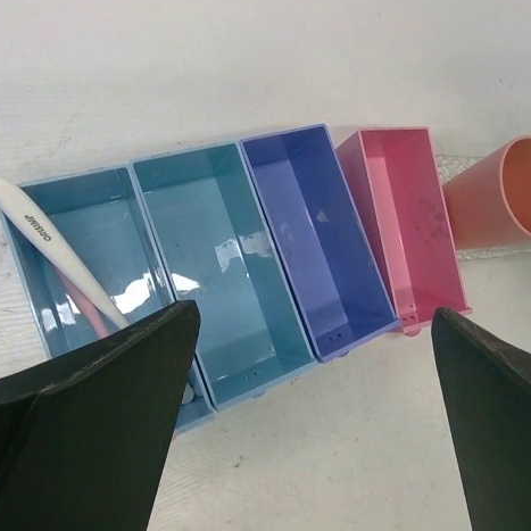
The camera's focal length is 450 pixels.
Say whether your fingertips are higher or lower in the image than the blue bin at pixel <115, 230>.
lower
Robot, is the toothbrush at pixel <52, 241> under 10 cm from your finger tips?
no
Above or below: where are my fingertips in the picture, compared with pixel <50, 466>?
above
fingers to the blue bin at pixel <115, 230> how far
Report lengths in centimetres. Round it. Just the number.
24
